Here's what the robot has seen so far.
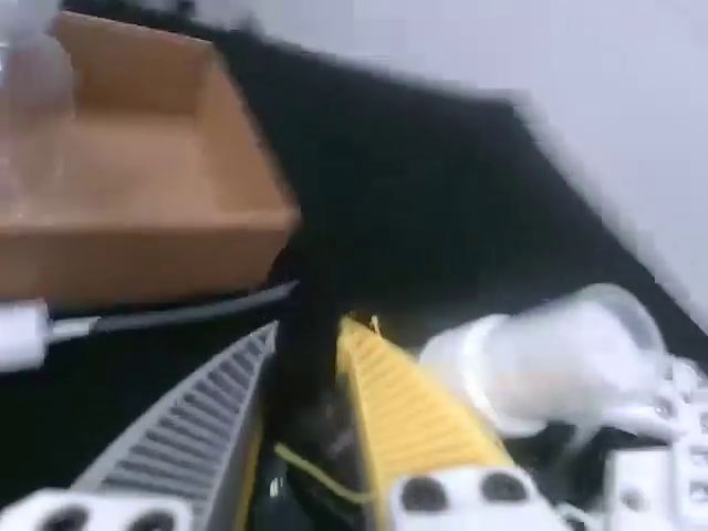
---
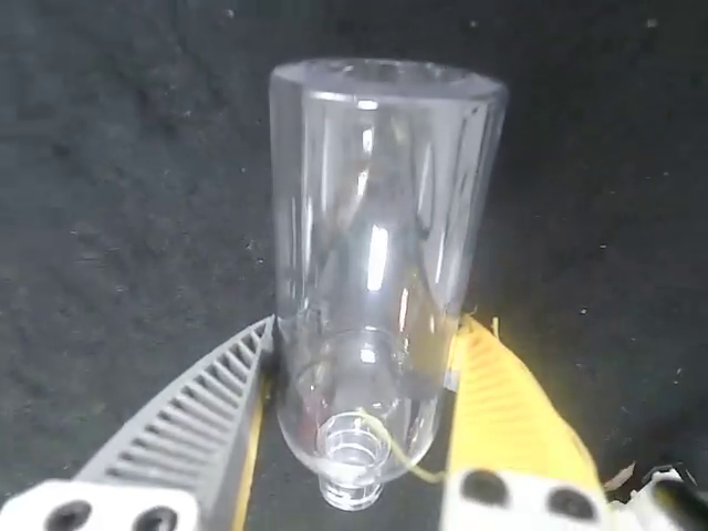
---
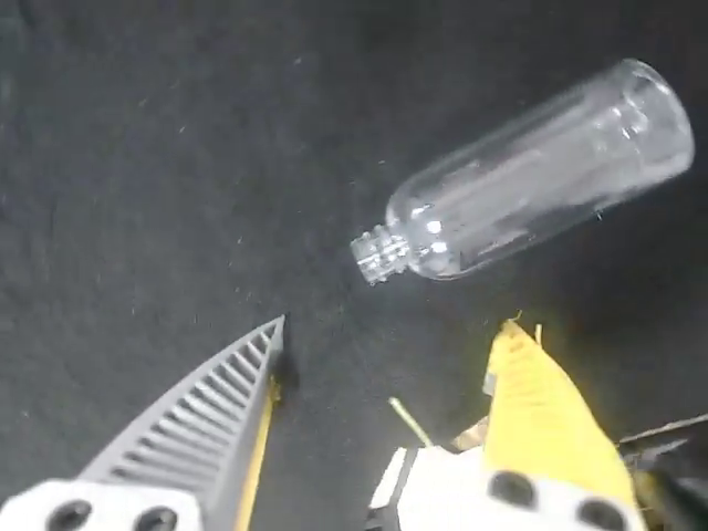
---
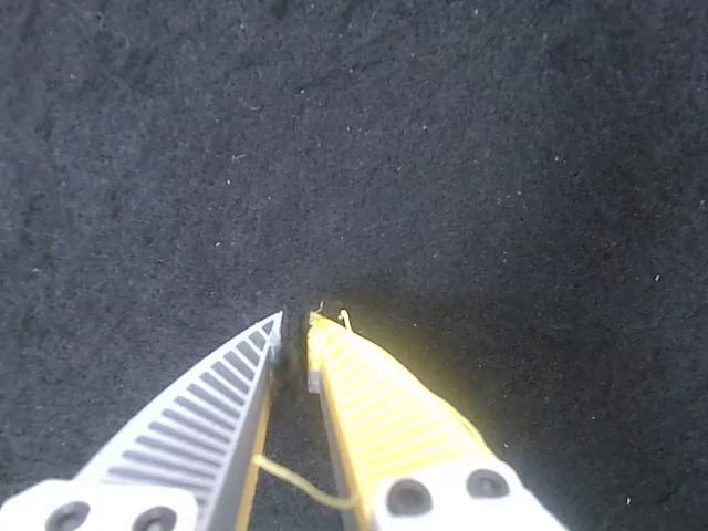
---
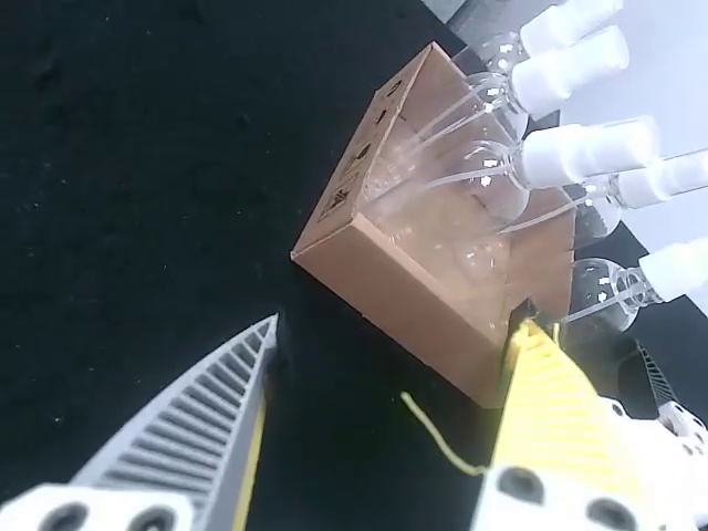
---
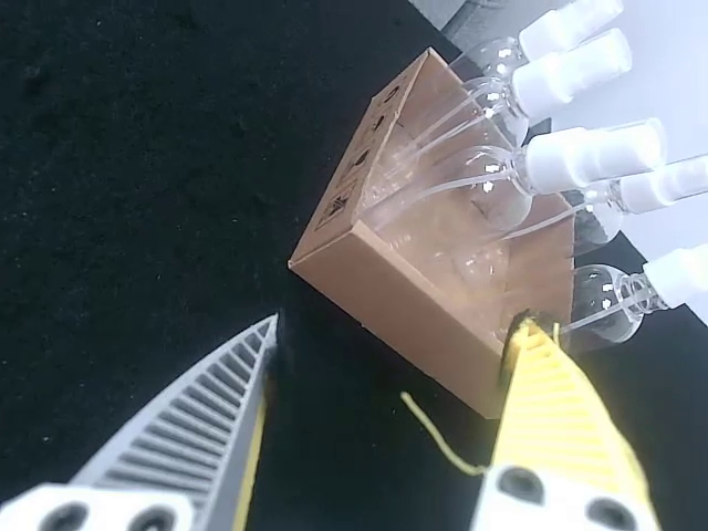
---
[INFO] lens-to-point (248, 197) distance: 24.7 cm.
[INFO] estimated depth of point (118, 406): 17.9 cm.
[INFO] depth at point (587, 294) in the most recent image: 26.7 cm.
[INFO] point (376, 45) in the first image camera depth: 100.4 cm.
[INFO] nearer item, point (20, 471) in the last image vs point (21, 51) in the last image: Point (20, 471) in the last image.
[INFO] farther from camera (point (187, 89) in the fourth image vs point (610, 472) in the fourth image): Point (610, 472) in the fourth image.
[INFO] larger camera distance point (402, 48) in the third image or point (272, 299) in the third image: Point (272, 299) in the third image.
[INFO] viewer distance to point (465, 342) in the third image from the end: 14.8 cm.
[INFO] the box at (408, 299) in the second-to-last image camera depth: 23.6 cm.
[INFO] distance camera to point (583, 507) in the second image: 7.4 cm.
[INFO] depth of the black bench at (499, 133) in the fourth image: 14.1 cm.
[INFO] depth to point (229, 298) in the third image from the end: 14.2 cm.
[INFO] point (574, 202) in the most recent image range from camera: 29.2 cm.
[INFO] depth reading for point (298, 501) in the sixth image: 20.5 cm.
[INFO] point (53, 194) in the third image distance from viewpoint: 19.8 cm.
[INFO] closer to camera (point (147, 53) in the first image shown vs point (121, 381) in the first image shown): Point (121, 381) in the first image shown.
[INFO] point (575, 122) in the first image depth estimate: 73.3 cm.
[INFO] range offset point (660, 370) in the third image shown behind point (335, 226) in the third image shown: 3.4 cm.
